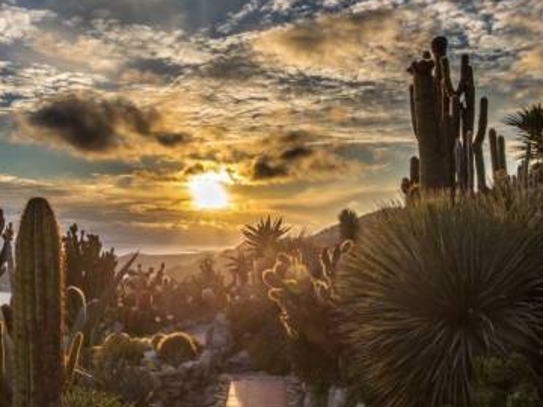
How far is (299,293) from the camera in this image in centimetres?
967

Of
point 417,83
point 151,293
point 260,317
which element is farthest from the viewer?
point 151,293

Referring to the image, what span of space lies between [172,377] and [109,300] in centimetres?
421

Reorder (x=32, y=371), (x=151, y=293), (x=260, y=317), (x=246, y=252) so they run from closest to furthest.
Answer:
(x=32, y=371), (x=260, y=317), (x=151, y=293), (x=246, y=252)

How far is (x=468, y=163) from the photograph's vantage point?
12626 millimetres

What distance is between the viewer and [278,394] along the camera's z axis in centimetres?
1042

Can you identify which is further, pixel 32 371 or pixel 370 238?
pixel 370 238

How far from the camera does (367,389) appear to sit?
647cm

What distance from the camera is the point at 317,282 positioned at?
32.3 feet

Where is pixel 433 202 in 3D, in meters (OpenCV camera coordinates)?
(1.79, -0.01, 6.86)

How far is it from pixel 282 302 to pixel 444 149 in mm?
3861

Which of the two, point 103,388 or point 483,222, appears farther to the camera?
point 103,388

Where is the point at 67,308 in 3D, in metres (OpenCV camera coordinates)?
(-4.20, 2.15, 11.98)

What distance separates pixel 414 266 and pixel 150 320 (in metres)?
11.5

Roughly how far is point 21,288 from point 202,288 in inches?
614

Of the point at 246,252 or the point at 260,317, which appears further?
the point at 246,252

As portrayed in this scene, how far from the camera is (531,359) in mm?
5248

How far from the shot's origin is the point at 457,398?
5.23 metres

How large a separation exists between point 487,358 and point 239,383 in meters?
7.31

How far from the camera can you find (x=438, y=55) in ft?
38.2

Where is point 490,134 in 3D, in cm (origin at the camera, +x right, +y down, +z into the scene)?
(577, -183, 1640)

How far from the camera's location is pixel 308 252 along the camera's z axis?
18721 millimetres

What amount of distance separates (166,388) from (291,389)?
2.25m
